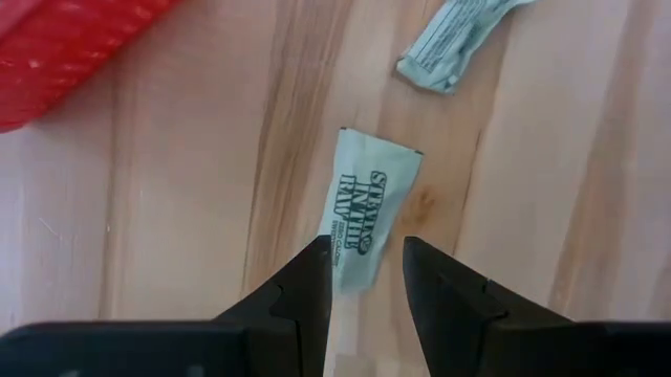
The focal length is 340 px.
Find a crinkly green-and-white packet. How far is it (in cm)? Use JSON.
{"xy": [375, 165], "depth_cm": 13.1}
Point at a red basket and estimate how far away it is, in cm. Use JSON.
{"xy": [61, 35], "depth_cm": 8.7}
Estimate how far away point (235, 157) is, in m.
0.129
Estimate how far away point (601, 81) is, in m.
0.129
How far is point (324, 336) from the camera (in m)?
0.084
